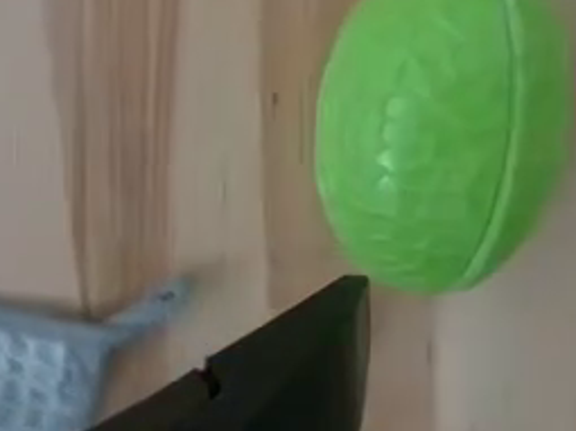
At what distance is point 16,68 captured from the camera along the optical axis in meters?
0.20

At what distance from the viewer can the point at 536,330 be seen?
0.21m

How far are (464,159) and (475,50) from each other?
2.3 cm

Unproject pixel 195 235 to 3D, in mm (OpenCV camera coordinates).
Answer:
(-23, 5, 210)

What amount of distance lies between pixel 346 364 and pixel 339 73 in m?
0.09

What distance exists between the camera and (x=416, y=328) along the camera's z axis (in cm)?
21.3

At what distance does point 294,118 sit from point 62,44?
0.192ft

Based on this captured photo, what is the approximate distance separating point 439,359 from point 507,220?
7.3 cm

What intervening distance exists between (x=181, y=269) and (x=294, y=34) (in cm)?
7.1

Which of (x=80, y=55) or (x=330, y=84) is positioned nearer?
(x=330, y=84)

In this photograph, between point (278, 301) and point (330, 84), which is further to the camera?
point (278, 301)

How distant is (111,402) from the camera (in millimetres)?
229

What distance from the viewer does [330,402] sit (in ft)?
0.28

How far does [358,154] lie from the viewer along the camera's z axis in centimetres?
16.2

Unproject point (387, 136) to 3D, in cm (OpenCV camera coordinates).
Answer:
(2.2, -1.7, 15.7)

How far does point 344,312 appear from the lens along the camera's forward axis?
0.09 metres

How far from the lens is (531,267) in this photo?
0.668ft

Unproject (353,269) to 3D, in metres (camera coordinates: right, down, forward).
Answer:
(0.019, 0.015, 0.209)

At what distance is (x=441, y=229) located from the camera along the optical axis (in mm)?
158

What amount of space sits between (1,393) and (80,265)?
4.3 cm
